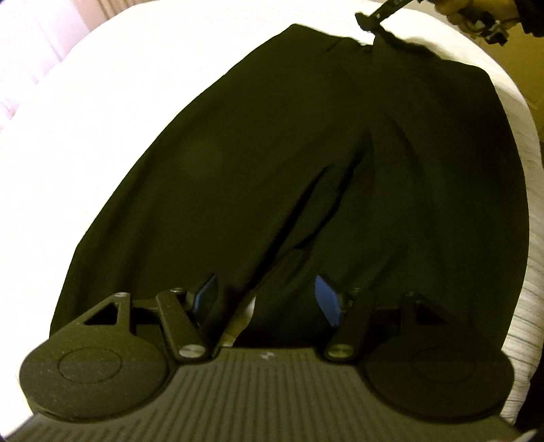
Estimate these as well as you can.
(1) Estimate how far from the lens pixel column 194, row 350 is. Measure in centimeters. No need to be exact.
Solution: 6 centimetres.
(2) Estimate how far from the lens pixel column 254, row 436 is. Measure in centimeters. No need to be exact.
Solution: 4 centimetres.
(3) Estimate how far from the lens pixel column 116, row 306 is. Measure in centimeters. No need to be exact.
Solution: 8 centimetres.
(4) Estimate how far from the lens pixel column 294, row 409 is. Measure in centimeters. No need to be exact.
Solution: 4 centimetres.
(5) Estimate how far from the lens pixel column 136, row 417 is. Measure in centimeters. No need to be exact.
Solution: 4 centimetres.
